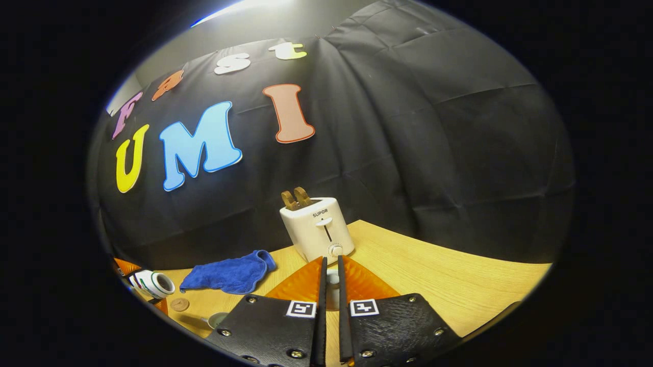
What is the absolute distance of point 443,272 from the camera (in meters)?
0.17

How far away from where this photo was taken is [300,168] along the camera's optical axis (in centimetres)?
59.6

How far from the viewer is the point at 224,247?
1.504 ft

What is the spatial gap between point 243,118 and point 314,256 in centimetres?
58.1

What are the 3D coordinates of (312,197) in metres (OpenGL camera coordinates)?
(-0.051, -0.038, -0.610)

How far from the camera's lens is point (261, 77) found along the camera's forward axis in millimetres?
541

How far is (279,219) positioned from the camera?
0.55 meters

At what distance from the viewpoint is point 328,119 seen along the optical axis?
64.7 cm

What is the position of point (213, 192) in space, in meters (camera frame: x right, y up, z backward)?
(-0.379, -0.017, -0.452)

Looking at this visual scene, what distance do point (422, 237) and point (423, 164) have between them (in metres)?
0.28

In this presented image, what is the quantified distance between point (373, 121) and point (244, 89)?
1.841 feet

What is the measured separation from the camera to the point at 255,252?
0.38m

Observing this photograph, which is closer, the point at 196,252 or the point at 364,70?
the point at 196,252

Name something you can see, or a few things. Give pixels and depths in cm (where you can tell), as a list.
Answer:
- black cloth wall (419, 142): 42.2 cm
- crumpled blue cloth (229, 272): 34.1 cm
- white toaster (317, 228): 32.8 cm
- lid (331, 280)

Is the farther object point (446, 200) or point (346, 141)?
point (346, 141)

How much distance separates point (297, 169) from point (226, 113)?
383 millimetres

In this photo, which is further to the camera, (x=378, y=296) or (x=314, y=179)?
(x=314, y=179)

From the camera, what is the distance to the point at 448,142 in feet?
1.14
